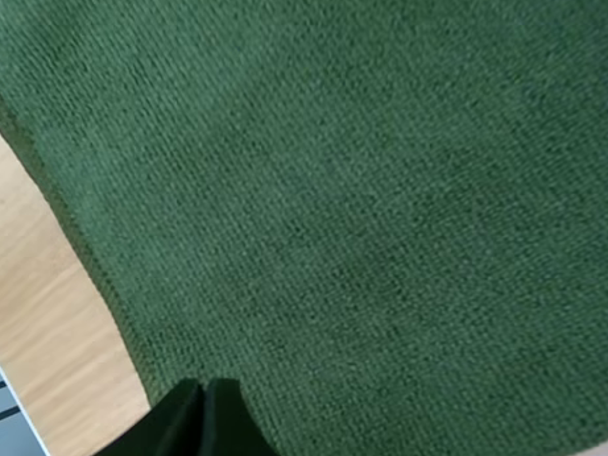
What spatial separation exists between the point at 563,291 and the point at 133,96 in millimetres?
136

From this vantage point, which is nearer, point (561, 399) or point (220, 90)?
point (561, 399)

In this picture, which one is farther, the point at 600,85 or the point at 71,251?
the point at 71,251

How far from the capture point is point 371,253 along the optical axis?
14.5 centimetres

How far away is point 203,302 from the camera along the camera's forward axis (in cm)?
15.6

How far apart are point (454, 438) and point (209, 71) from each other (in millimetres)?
126

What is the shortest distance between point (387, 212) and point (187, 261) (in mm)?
62

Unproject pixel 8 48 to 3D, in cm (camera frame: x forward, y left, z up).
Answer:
(17.1, 10.1, 6.2)

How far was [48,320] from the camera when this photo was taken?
0.171 metres

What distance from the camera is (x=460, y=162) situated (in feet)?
0.458

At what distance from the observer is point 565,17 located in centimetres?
13.4

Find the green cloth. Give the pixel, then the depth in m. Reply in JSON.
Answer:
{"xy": [367, 204], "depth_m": 0.145}

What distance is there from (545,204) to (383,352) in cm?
5.7

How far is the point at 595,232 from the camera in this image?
0.435 feet

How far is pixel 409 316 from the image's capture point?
142 mm

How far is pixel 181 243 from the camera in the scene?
0.158 meters

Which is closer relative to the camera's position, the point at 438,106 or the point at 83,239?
the point at 438,106

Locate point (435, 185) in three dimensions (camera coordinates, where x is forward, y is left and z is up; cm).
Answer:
(14.1, -3.5, 1.1)
